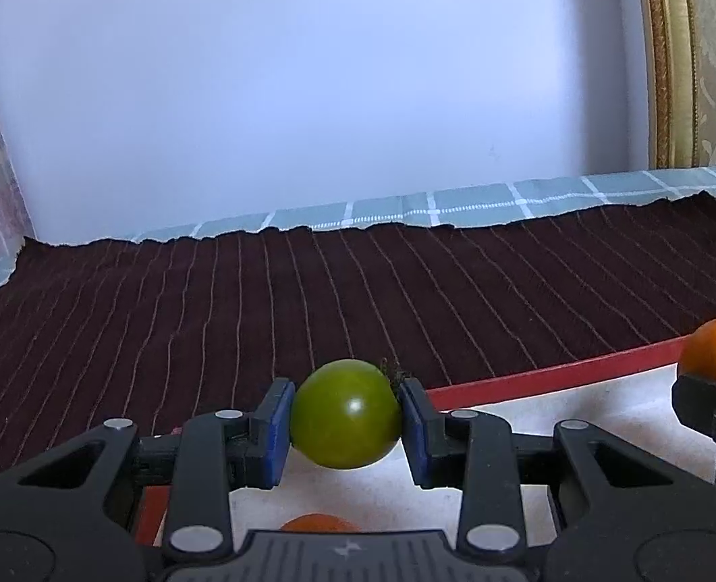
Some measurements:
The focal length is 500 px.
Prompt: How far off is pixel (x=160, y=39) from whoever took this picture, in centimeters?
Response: About 73.8 centimeters.

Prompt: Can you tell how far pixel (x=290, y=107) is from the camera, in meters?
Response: It's roughly 0.771 meters from the lens.

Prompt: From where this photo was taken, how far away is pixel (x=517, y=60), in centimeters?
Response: The depth is 67.3 centimeters.

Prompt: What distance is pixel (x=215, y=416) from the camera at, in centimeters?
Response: The camera is 10.2 centimeters from pixel (x=215, y=416).

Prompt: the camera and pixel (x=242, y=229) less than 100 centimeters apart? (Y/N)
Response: Y.

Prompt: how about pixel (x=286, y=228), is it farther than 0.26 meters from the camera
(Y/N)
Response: Y.

